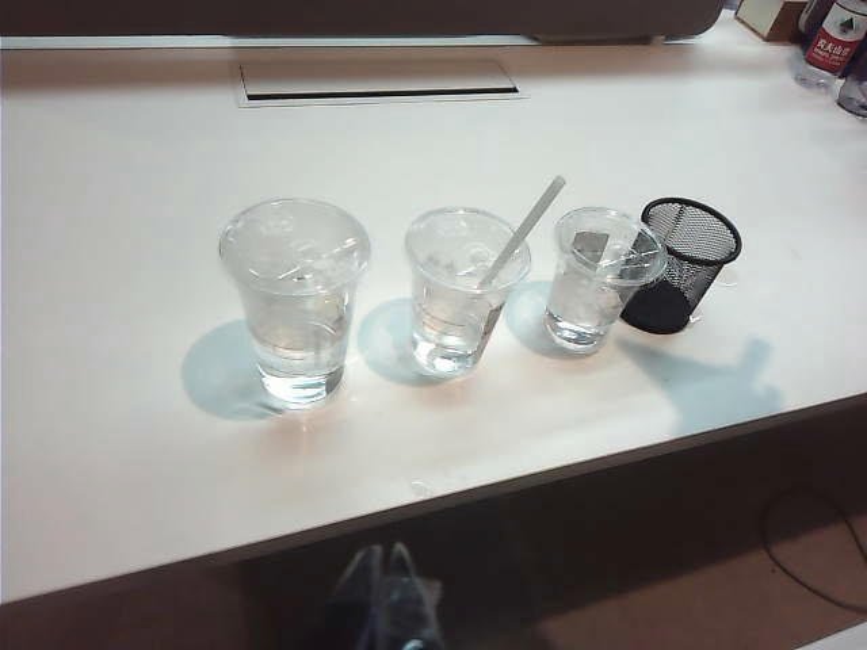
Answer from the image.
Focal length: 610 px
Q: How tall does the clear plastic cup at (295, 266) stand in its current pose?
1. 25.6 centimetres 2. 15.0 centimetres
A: 2.
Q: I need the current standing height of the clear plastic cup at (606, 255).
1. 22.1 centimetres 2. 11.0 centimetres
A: 2.
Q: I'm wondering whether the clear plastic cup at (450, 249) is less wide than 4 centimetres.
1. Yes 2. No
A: 2.
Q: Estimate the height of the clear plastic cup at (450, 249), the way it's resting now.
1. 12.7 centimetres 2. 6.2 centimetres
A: 1.
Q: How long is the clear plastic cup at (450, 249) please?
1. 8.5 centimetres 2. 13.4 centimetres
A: 2.
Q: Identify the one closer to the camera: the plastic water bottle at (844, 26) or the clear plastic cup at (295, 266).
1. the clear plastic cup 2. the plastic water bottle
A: 1.
